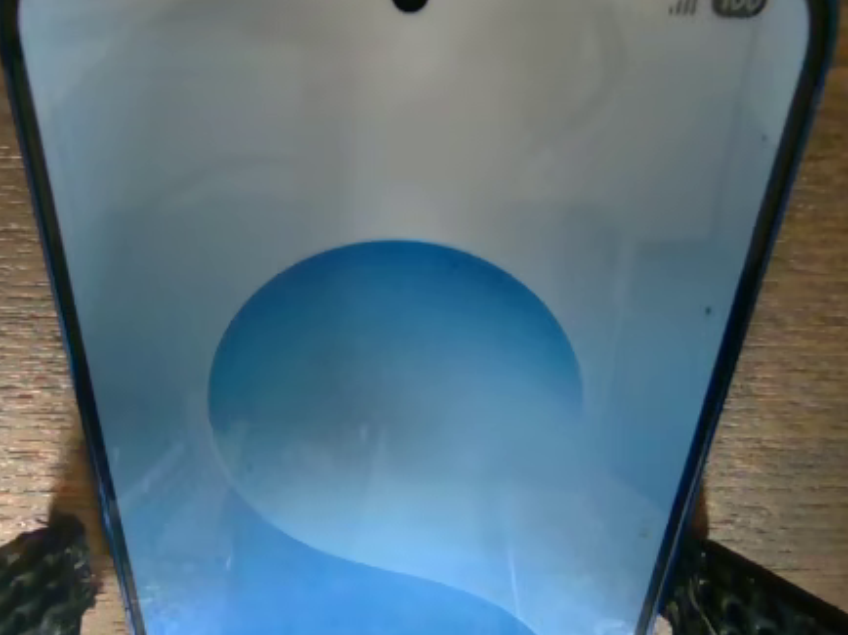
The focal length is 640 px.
- Relative move from jaws to the phone at (411, 204)? Give it in centimeters. Round it. Return JSON. Use signs: + is right and up and forward.
- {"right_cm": 0, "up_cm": 6, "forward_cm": -1}
